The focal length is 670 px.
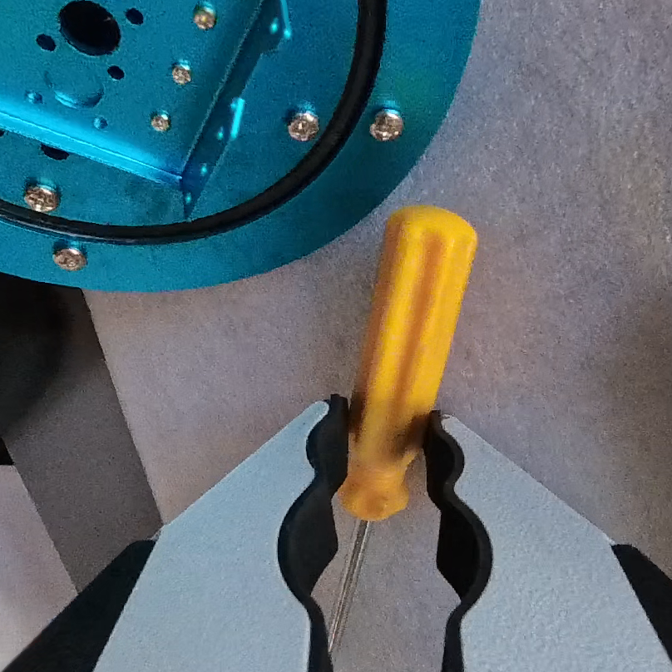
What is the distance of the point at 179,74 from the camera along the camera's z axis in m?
0.118

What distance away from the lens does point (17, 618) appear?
363 millimetres

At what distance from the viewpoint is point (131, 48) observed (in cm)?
11.5

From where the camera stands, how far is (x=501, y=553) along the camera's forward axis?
0.283 ft

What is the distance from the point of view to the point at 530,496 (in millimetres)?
98

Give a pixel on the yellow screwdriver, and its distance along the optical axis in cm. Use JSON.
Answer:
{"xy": [408, 348], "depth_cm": 12.5}

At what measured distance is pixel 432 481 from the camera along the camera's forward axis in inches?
4.83

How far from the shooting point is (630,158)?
0.121 metres
